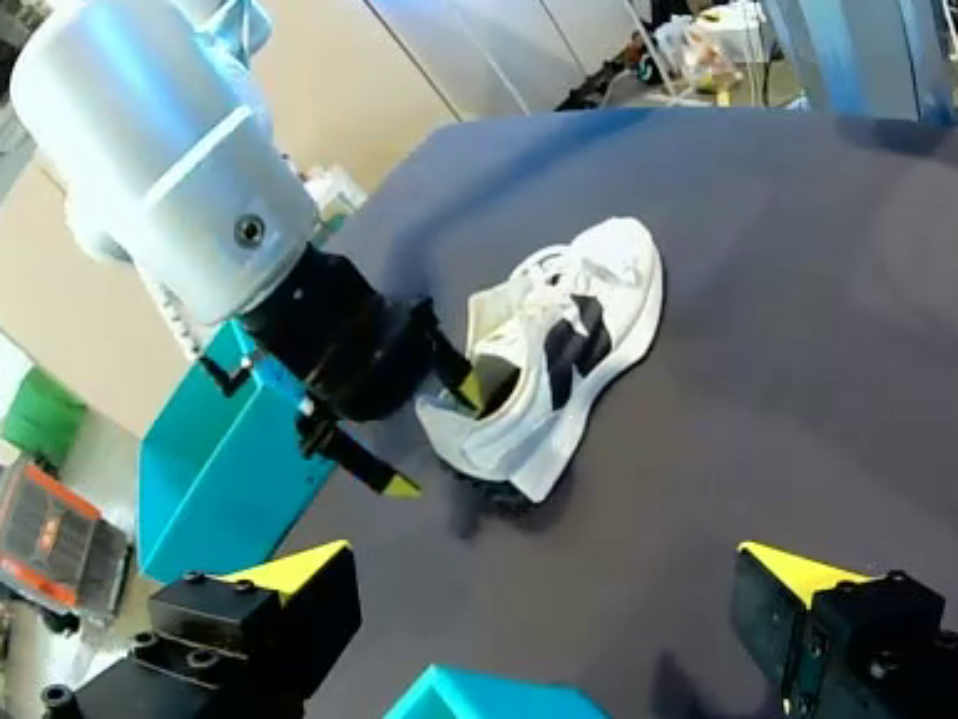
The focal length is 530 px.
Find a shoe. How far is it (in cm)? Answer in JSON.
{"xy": [548, 334], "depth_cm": 40.7}
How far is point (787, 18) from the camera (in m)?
0.729
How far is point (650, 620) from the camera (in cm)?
31.7
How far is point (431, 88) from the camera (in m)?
2.214
